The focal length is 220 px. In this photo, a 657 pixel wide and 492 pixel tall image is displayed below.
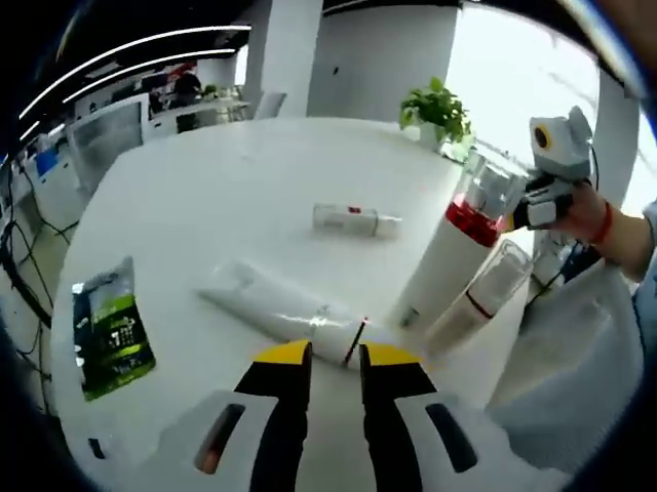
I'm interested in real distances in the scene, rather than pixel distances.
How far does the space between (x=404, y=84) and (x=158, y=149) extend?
8.996 ft

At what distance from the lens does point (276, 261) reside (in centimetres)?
23.1

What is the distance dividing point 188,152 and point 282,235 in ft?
1.60

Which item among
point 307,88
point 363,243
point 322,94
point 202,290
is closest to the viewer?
point 202,290

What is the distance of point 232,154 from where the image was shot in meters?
0.48

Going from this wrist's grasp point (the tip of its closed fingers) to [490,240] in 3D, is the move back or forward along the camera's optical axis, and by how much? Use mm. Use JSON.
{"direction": "back", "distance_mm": 23}

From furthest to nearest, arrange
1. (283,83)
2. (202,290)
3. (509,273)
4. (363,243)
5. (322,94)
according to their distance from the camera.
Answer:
(322,94)
(283,83)
(363,243)
(202,290)
(509,273)

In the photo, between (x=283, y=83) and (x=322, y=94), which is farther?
(x=322, y=94)

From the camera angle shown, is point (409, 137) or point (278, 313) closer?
point (278, 313)

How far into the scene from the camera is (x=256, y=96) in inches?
86.54

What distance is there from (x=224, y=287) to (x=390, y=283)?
0.569 ft

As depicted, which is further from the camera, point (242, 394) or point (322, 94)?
point (322, 94)

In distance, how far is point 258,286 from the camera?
0.18 m

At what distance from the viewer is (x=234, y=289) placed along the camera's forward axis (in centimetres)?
18.6

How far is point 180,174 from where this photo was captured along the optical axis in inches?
14.51

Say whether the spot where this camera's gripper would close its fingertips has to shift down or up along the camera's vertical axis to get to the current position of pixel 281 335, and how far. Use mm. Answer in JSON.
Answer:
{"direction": "down", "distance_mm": 21}

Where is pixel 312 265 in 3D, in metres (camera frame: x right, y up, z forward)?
(-0.022, -0.022, 0.235)

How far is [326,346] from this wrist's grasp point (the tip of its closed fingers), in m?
0.03

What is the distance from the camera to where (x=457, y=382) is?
0.15 m

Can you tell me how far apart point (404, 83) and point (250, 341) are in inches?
118.34

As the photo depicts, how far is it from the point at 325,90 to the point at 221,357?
3.80m

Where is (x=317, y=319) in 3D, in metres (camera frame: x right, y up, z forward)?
(-0.011, -0.055, 0.157)

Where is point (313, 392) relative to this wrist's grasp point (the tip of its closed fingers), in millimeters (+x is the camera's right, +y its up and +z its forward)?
(-12, -59, 12)

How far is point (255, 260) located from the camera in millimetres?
227

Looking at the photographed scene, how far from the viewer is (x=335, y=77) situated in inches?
105.11

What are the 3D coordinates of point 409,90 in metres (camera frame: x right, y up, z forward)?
(0.950, 1.926, 2.078)

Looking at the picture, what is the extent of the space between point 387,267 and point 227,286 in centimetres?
17.7
